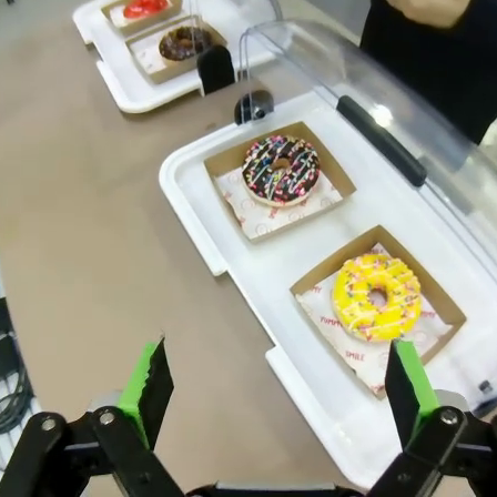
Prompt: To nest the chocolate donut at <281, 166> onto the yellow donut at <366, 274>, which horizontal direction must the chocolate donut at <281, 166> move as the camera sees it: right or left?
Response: right

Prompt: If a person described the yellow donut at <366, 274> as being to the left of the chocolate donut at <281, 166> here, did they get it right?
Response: no

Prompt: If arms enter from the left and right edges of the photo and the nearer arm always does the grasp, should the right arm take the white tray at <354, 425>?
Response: yes

